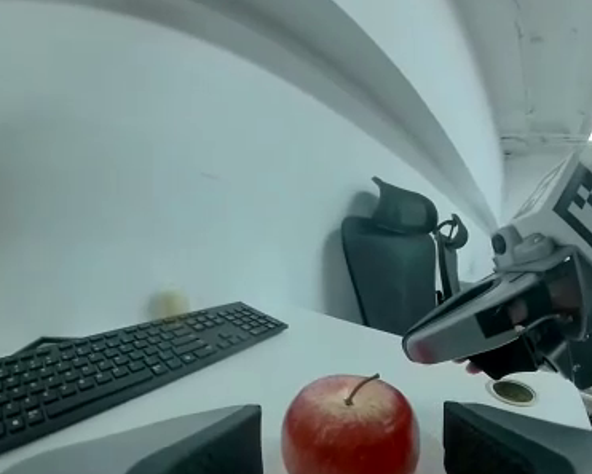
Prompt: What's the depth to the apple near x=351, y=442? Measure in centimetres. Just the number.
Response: 7

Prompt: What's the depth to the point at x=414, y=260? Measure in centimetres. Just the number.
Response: 85

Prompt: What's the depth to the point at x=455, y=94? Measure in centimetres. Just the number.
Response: 123

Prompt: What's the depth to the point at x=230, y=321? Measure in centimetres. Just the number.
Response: 42

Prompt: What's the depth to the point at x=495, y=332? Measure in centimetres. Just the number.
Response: 11

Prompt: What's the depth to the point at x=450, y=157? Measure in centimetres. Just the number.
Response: 128

